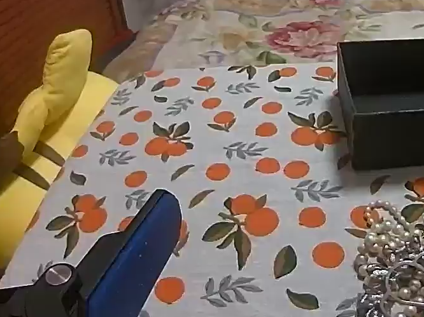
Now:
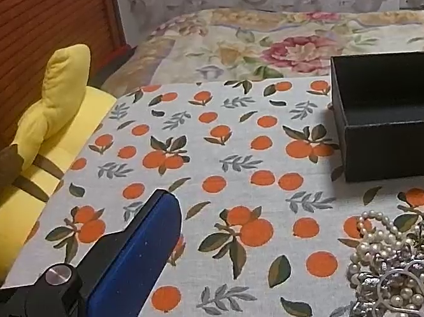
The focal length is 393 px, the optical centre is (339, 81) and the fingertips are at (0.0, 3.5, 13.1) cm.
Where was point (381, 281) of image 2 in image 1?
[390, 273]
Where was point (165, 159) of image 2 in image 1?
[168, 146]
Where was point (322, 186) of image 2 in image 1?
[328, 174]
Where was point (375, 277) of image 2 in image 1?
[383, 268]
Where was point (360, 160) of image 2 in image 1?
[368, 148]
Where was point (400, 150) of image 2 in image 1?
[408, 138]
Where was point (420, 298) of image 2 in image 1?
out of view
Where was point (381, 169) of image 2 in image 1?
[389, 158]
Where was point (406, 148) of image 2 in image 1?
[415, 137]
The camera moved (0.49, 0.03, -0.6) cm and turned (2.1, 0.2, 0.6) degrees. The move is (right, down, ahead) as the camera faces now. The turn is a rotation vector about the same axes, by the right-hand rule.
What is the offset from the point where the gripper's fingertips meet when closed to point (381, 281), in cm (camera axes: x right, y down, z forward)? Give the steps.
Same point in image 1: (390, 273)
Lens distortion: large, but it mostly cancels out here
Without the rotation = (390, 273) rotated by (-2.1, -0.2, -0.6) degrees = (392, 291)
Parallax in x = 392 - 381 = 11 px
Pixels from centre = 392 - 339 = 53 px
Depth = (focal length * move right - pixels from centre * move ahead) / parallax = (393 * 0.49 - 53 * (-0.6)) / 11 = (192.57 - (-31.8)) / 11 = 224.37 / 11 = 20.4 cm
Right of the camera ≈ 2.5 cm
Down from the camera ≈ 11.5 cm
Offset = (right, down, depth) - fingertips = (2.5, 11.5, 20.4) - (0.0, 3.5, 13.1) = (2.5, 8.0, 7.3) cm
Between the fingers? no
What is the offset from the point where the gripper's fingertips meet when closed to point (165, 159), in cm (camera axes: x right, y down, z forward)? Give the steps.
Same point in image 1: (168, 146)
Lens distortion: too large to triangulate
Estimated depth ≈ 33.7 cm
Right of the camera ≈ -16.3 cm
Down from the camera ≈ 7.4 cm
Offset = (right, down, depth) - fingertips = (-16.3, 7.4, 33.7) - (0.0, 3.5, 13.1) = (-16.3, 3.9, 20.6) cm
Between the fingers? no
